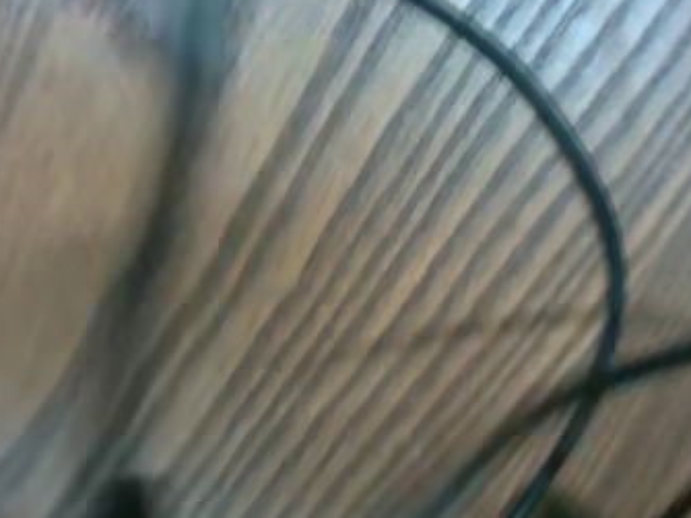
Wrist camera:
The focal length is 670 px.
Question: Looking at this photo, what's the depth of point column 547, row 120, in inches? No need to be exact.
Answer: It's 6 in away.

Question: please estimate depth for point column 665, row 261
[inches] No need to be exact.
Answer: Its depth is about 6 in.

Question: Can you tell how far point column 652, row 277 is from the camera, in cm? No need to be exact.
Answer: Roughly 16 cm from the viewpoint.

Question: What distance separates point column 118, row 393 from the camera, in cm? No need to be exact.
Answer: Roughly 17 cm from the viewpoint.

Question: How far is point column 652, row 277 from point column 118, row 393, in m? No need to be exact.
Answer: That's roughly 0.14 m.

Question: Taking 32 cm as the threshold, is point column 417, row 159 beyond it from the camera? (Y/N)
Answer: N

